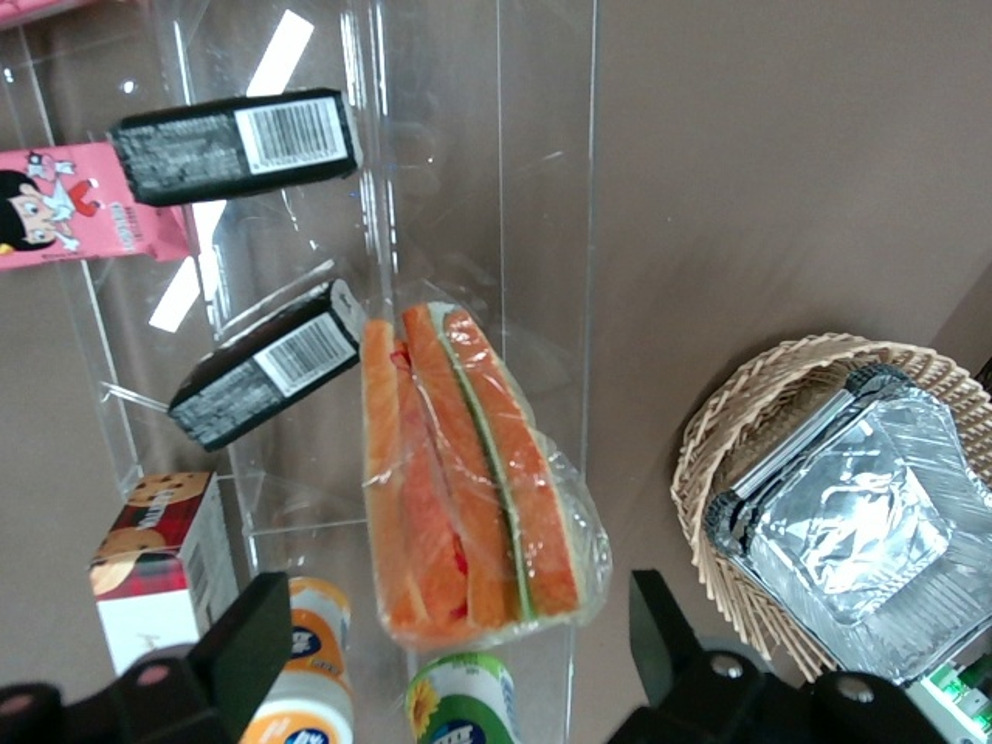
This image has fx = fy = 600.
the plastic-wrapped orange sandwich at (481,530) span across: 0.06 metres.
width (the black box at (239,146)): 0.03 metres.
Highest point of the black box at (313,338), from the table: 0.14 metres.
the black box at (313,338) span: 0.08 metres.
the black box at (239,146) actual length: 0.07 metres.
